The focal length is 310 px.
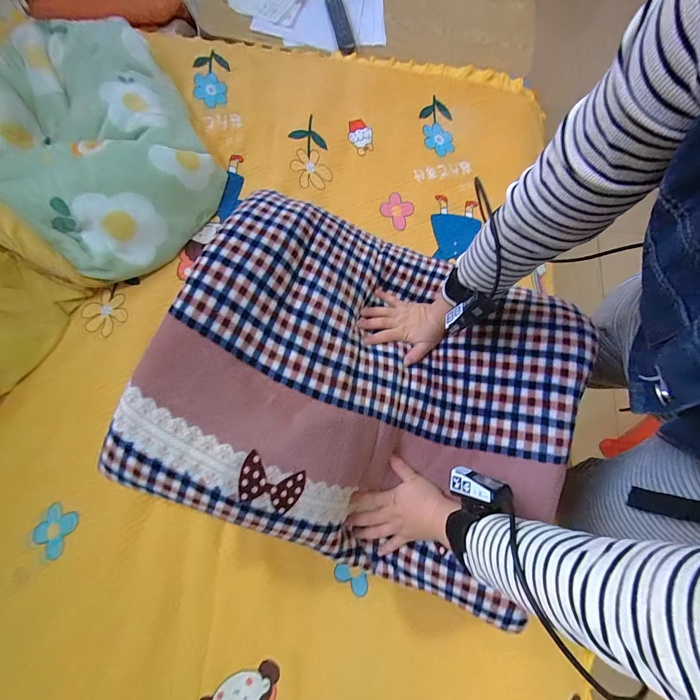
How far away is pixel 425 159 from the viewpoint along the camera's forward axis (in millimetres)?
784

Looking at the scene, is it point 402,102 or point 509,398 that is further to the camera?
point 402,102

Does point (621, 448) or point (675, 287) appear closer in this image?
point (675, 287)

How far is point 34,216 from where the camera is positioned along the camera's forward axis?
22.74 inches

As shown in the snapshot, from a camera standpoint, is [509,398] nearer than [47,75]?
Yes

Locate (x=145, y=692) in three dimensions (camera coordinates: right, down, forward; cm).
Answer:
(-35.5, 59.4, 53.9)

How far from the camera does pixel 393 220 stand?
2.471 ft

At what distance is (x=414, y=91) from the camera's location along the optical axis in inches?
32.22

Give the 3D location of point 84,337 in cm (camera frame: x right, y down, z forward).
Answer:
(-55.7, -2.6, 65.0)

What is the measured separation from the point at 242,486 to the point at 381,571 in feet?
0.866

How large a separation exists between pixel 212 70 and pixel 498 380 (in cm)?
97.1

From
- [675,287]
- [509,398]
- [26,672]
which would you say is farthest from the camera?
[26,672]

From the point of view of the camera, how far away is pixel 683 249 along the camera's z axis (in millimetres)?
208

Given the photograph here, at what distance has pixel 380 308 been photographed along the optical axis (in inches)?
20.56

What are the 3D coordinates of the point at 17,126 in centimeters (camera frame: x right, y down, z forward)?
(-72.9, -48.9, 68.0)

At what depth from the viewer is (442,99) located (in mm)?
811

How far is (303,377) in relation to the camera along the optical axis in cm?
41.2

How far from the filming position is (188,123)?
2.277ft

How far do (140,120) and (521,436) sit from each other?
881 mm

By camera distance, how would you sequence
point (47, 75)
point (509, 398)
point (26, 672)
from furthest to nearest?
point (47, 75)
point (26, 672)
point (509, 398)

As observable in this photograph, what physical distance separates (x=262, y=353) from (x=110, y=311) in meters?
0.481

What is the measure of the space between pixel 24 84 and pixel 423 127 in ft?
3.028

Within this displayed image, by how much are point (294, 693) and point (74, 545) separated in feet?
1.608
